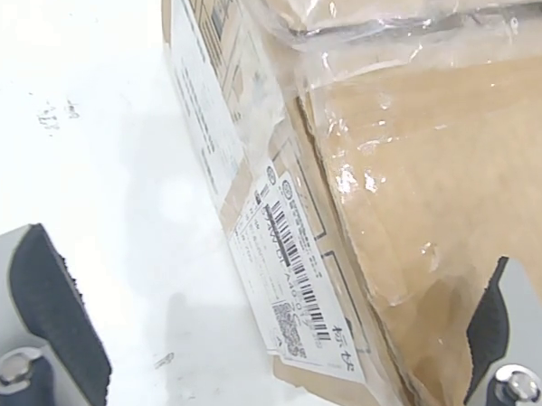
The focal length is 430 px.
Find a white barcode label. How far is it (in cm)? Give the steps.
Position in the image: (290, 290)
Endpoints: (251, 192), (321, 371)
Span in the image = √((321 - 251)² + (371 - 192)²) = 192 px
Physical span ≈ 8.3 cm
Distance from the camera = focal length · physical span / span in the image = 430 · 8.3 / 192 = 18.6 cm
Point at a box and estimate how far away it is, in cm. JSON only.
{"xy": [459, 28], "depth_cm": 14.5}
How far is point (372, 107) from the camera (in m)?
0.13
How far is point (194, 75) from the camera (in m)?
0.23
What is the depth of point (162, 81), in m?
0.29
